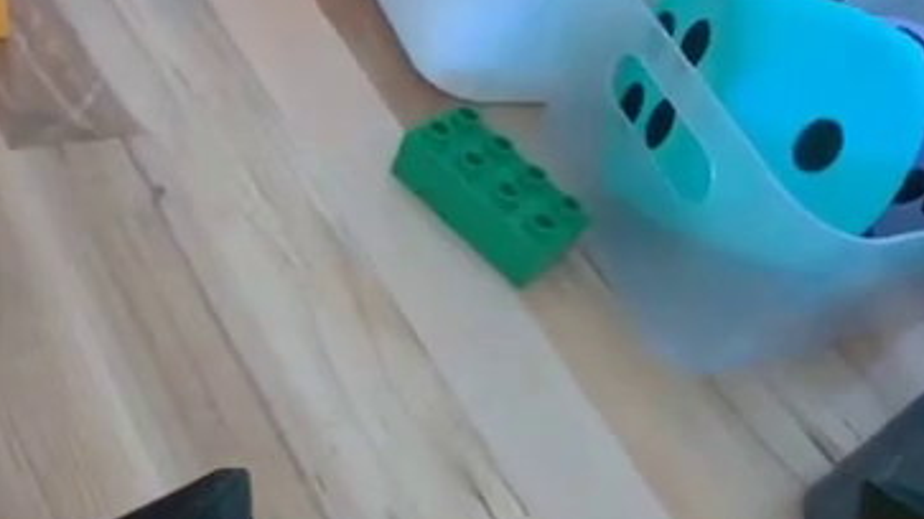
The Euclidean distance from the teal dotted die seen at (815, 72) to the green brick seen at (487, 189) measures 0.107 metres.
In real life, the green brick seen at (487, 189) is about 0.064 metres long.
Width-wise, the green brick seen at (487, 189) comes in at 0.035 metres.
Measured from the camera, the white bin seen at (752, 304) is 0.262 metres away.
